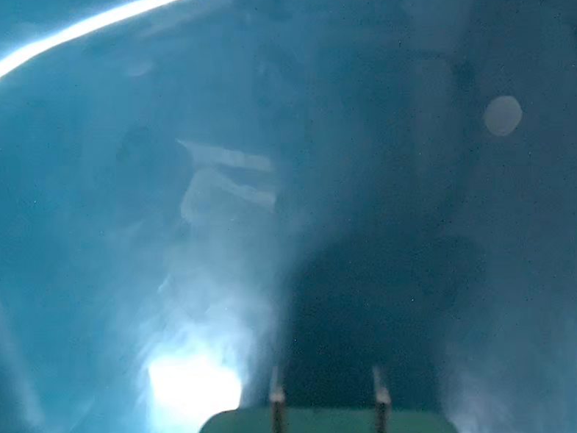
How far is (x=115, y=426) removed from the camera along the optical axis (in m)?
0.108

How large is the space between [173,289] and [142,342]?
0.045 ft

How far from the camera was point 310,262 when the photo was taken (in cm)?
9.1

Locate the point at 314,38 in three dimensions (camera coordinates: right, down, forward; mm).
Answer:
(4, -25, 79)

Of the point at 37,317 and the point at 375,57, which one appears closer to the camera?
the point at 375,57

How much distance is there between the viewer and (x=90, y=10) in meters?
0.079

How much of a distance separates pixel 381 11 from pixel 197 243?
0.048 metres

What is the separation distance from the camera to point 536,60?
7.7 cm

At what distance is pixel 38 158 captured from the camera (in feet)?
0.287

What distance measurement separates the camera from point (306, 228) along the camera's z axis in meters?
0.089

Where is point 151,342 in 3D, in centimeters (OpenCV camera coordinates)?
(-2.7, 2.4, 10.0)

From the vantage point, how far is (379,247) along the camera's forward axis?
0.089 metres

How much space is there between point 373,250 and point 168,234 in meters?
0.037

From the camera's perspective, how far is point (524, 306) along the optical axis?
90 mm

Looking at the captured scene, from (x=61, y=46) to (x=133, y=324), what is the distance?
0.157 ft

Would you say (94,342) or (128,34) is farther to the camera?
(94,342)

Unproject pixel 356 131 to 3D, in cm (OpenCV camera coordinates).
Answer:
(1.2, -1.3, 8.3)

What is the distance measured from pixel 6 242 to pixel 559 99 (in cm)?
9.8

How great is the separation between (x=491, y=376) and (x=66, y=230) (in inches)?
3.35

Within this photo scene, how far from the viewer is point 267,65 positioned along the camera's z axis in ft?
0.265
